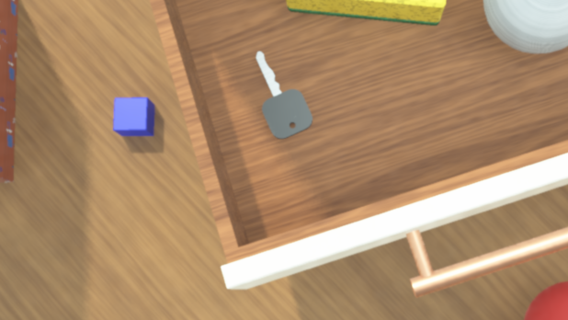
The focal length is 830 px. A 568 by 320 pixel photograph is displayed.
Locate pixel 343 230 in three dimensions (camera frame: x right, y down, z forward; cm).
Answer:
(3.1, 3.7, 43.2)

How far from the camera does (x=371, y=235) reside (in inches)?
16.93

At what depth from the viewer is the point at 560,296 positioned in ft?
1.765

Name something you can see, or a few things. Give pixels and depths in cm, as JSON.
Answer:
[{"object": "cube", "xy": [133, 117], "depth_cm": 61.3}]

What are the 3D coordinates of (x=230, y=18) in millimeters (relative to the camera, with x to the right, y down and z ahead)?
(-35, -92, 538)

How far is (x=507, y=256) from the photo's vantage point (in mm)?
457

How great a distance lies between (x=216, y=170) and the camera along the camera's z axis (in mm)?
463

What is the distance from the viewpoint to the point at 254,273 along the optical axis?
0.432 metres

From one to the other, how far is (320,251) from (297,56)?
0.152m

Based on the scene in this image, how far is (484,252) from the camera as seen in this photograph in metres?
0.602

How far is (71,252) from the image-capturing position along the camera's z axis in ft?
2.054

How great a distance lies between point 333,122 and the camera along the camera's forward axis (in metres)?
0.521
